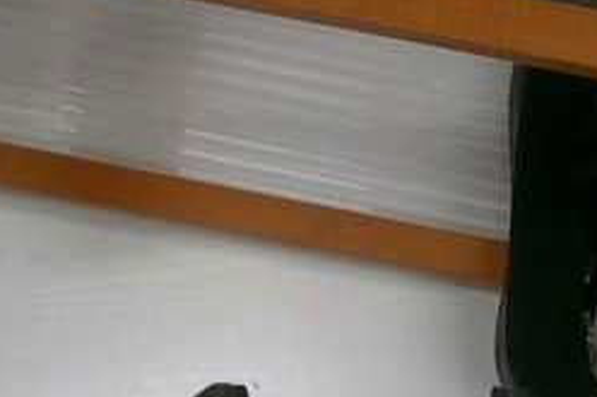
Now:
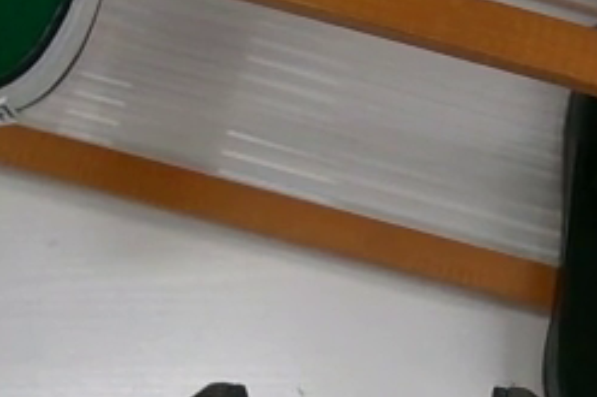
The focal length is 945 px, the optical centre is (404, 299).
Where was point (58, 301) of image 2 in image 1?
[8, 309]
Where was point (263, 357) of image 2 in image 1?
[220, 352]
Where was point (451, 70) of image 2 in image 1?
[394, 48]
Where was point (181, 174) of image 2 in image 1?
[121, 173]
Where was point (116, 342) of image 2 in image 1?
[68, 347]
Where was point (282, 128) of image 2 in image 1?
[224, 119]
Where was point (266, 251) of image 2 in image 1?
[214, 245]
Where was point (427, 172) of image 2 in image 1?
[374, 153]
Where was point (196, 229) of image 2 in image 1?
[142, 228]
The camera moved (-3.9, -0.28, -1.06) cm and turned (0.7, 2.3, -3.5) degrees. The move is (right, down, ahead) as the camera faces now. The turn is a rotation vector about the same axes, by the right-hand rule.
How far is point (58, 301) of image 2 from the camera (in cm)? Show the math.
Same point in image 1: (8, 309)
Lens distortion: small
Without the rotation = (8, 309) rotated by (-0.7, -2.3, 3.5) degrees = (-38, 295)
Parallax in x = -38 - 58 = -96 px
Pixels from centre = -38 - 404 = -442 px
Depth = (focal length * move right - pixels from centre * move ahead) / parallax = (945 * (-3.9) - (-442) * (-1.06)) / (-96) = (-3685.5 - 468.52) / (-96) = -4154.02 / (-96) = 43.3 cm
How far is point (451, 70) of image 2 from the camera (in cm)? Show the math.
Same point in image 1: (394, 48)
Lens distortion: small
Without the rotation = (394, 48) rotated by (-0.7, -2.3, 3.5) degrees = (371, 59)
Parallax in x = 371 - 451 = -80 px
Pixels from centre = 371 - 404 = -33 px
Depth = (focal length * move right - pixels from centre * move ahead) / parallax = (945 * (-3.9) - (-33) * (-1.06)) / (-80) = (-3685.5 - 34.98) / (-80) = -3720.48 / (-80) = 46.5 cm
